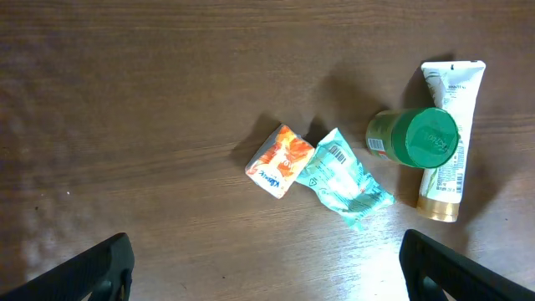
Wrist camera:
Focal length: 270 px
true width of the green round lid located at x=424, y=130 (centimetres)	7
the orange pack located at x=282, y=155 width across (centimetres)	7
depth of the barcode located at x=374, y=142 (centimetres)	34
the green round lid located at x=424, y=130 → the orange pack located at x=282, y=155 length (centimetres)	15
the green round lid located at x=424, y=130 depth (centimetres)	29
